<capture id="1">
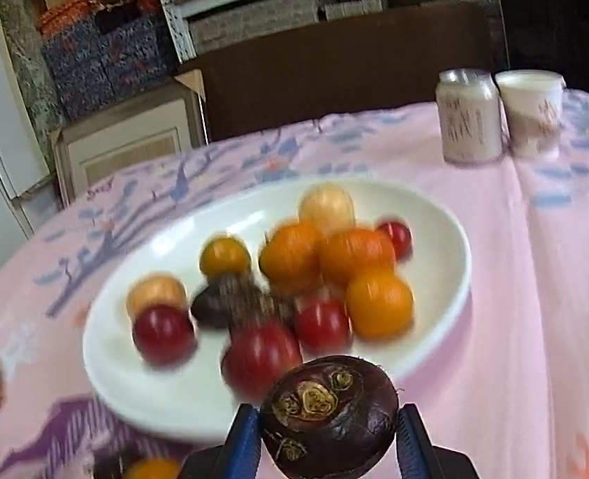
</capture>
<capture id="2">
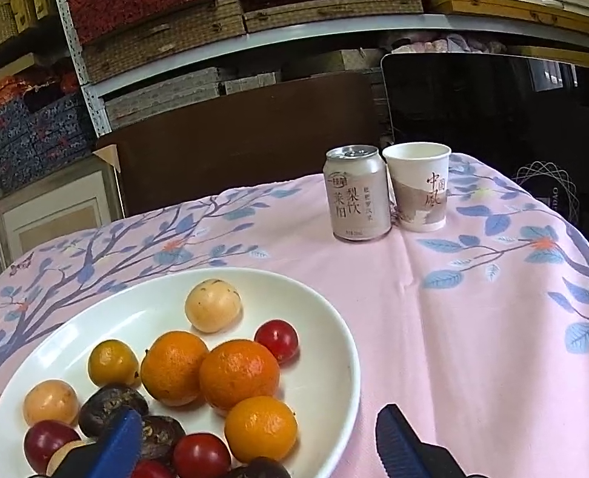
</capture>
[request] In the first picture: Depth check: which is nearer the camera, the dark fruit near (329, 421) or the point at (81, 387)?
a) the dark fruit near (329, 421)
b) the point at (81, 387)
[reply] a) the dark fruit near (329, 421)
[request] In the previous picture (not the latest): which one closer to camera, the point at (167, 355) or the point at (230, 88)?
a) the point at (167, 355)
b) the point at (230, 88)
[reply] a) the point at (167, 355)
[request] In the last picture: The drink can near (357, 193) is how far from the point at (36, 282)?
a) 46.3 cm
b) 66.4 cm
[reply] a) 46.3 cm
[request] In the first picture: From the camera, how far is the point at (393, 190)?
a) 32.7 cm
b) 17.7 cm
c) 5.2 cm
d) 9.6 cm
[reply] a) 32.7 cm
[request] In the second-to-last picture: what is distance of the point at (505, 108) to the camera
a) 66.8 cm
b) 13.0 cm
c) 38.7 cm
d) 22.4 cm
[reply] c) 38.7 cm
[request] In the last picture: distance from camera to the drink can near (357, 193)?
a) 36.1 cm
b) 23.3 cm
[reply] a) 36.1 cm
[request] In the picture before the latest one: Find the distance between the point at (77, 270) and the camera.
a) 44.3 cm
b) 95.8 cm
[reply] a) 44.3 cm
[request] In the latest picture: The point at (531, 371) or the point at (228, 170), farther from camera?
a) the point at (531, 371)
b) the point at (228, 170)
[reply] b) the point at (228, 170)
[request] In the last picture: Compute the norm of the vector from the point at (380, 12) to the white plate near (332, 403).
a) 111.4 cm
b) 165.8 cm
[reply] a) 111.4 cm
